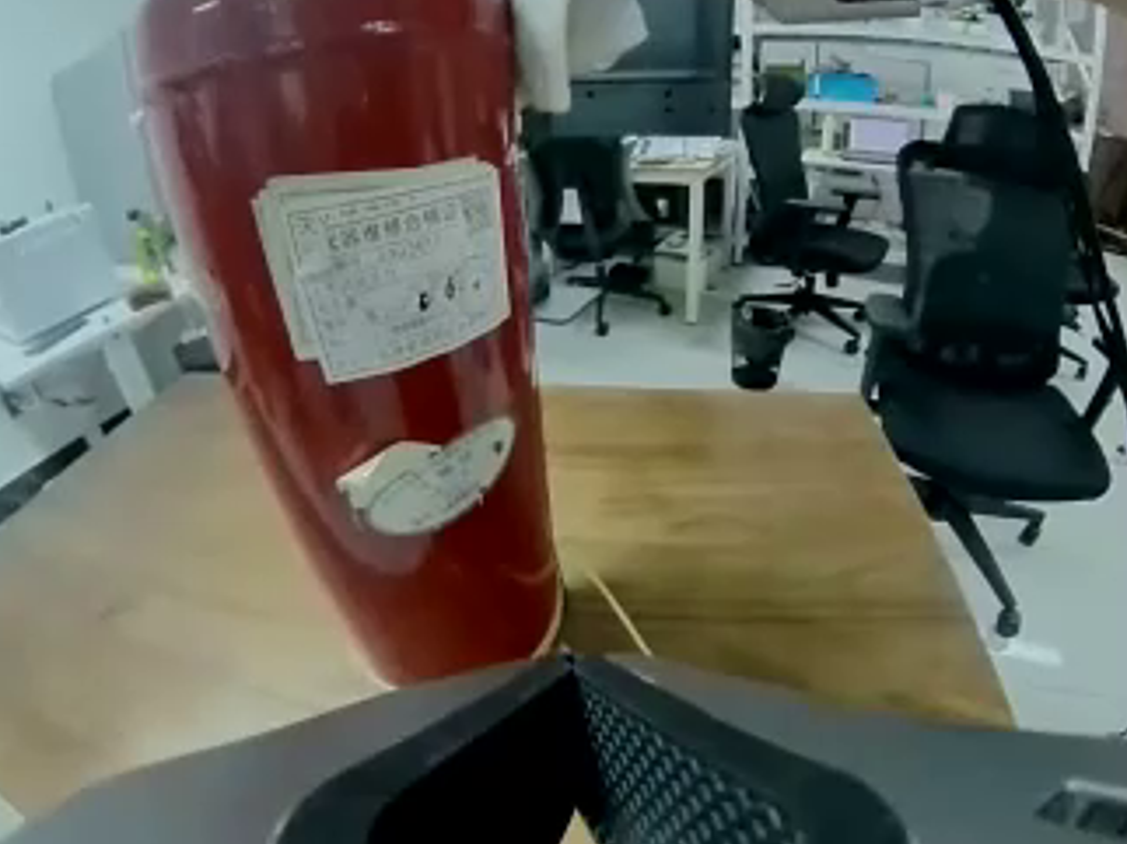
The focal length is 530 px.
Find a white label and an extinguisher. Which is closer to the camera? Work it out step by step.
White label: at (386, 260), depth ~ 14.1 cm
Extinguisher: at (323, 68), depth ~ 11.5 cm
Compare the depths: 11.5 < 14.1
Closer to the camera: extinguisher
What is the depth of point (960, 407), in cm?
105.1
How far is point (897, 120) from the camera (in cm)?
232.0
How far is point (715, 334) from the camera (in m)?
2.40
